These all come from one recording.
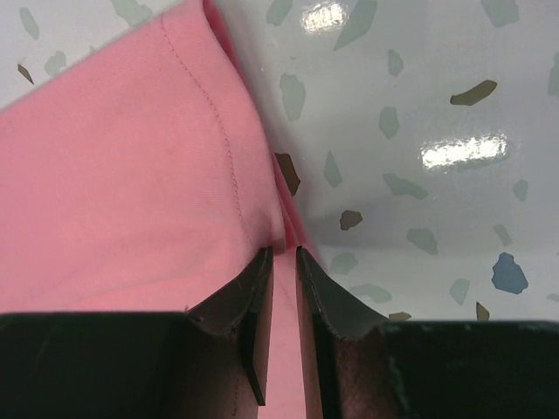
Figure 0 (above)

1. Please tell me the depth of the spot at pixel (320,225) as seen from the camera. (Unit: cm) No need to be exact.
about 15 cm
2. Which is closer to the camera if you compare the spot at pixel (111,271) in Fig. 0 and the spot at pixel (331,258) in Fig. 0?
the spot at pixel (331,258) in Fig. 0
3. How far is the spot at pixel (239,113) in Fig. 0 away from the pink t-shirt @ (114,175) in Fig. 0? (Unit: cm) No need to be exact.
about 7 cm
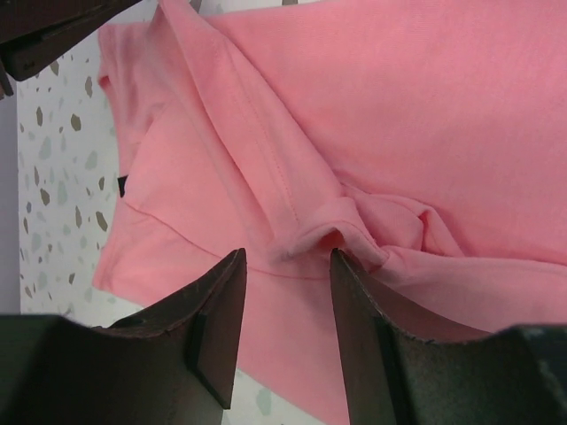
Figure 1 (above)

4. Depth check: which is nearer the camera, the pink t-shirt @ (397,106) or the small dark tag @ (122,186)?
the pink t-shirt
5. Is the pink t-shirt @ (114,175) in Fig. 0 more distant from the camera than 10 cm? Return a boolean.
true
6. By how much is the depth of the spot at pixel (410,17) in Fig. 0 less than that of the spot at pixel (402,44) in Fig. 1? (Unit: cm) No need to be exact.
4 cm
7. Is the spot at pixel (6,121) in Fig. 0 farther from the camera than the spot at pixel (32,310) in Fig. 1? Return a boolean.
false
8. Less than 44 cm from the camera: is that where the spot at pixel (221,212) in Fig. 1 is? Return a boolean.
true
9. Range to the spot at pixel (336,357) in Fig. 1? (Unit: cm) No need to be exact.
about 18 cm
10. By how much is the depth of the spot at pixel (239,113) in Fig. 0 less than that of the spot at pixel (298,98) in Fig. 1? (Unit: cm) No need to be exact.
4 cm
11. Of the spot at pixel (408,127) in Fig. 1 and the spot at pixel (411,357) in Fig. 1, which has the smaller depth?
the spot at pixel (411,357) in Fig. 1
